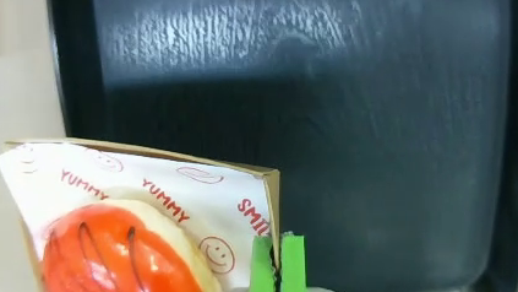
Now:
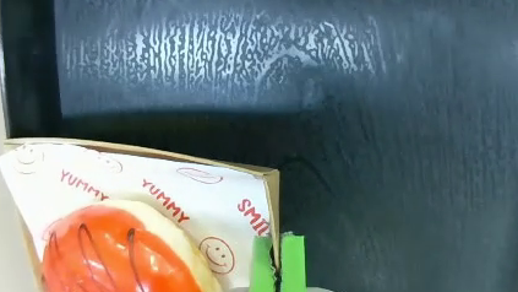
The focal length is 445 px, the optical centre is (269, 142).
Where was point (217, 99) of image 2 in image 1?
[235, 77]
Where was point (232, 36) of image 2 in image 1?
[245, 24]
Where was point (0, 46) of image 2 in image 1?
[54, 40]
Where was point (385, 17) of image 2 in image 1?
[365, 4]
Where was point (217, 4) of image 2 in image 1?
[232, 0]
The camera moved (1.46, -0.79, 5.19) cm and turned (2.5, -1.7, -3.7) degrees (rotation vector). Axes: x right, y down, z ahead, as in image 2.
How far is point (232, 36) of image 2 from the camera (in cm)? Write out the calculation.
Match in image 1: (245, 24)
Lens distortion: small
With the camera's turn undone = (245, 24) rotated by (-2.5, 1.7, 3.7) degrees = (265, 44)
Shift in x = 265 - 232 = 33 px
Pixels from centre = 265 - 269 = -4 px
Depth = (focal length · move right - pixels from centre · move ahead) / shift = (445 · 1.46 - (-4) · 5.19) / 33 = (649.7 - (-20.76)) / 33 = 670.46 / 33 = 20.3 cm
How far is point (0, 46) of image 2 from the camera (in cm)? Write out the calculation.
Match in image 1: (54, 40)
Lens distortion: too large to triangulate
Depth ≈ 17.2 cm
